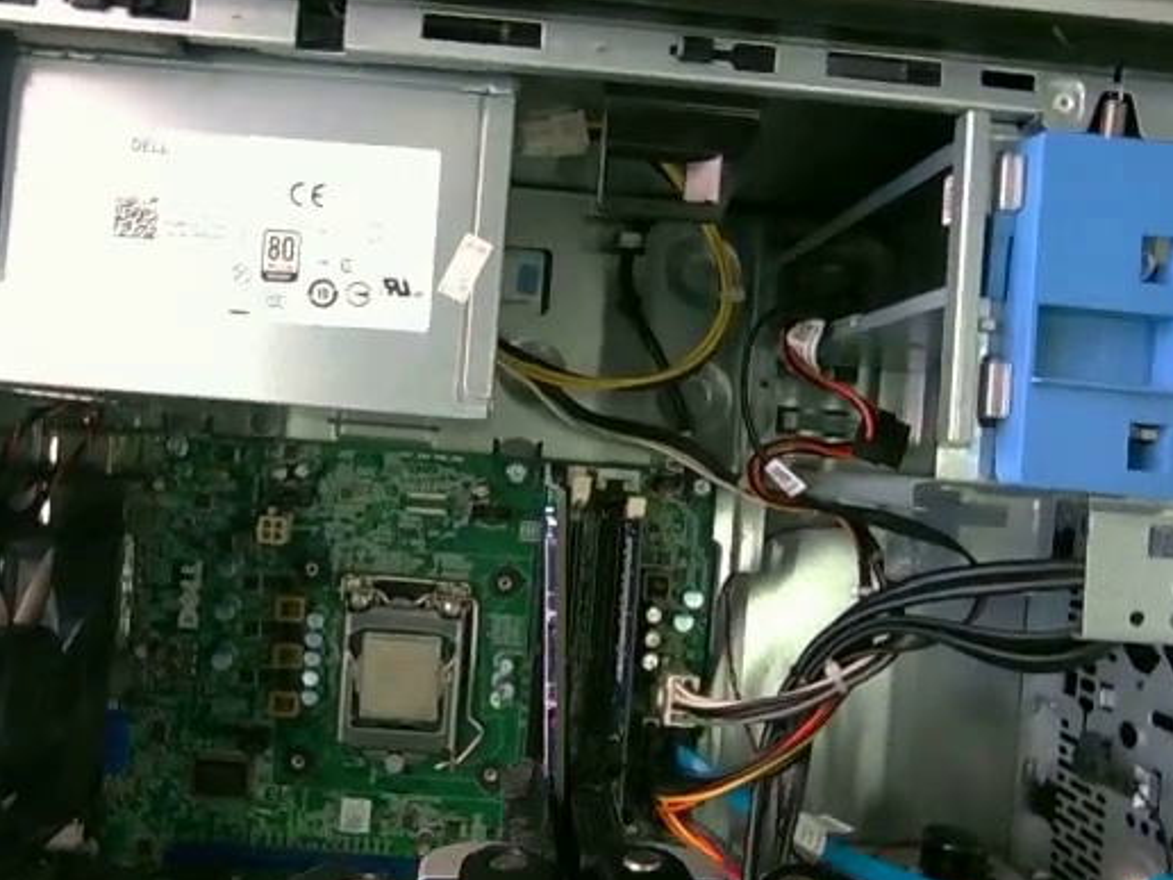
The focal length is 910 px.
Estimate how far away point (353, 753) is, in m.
0.349
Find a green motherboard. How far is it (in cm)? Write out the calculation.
Position in the image: (326, 687)
Endpoints: (314, 852), (340, 444)
Apparent span = sqrt((340 - 314)^2 + (852 - 444)^2) = 409 px
Physical span ≈ 15.9 cm
Distance from the camera = focal length * physical span / apparent span = 910 * 15.9 / 409 = 35.4 cm
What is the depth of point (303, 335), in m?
0.209
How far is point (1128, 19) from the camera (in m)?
0.196
